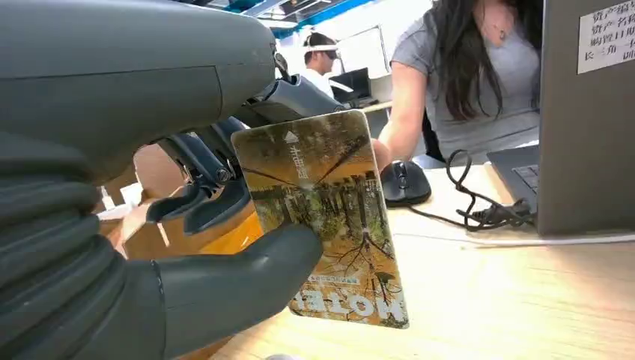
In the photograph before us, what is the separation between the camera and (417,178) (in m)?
0.374

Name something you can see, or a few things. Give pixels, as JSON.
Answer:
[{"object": "white sticker", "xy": [605, 33]}, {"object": "laptop lid", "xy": [585, 135]}, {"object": "card", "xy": [322, 218]}]
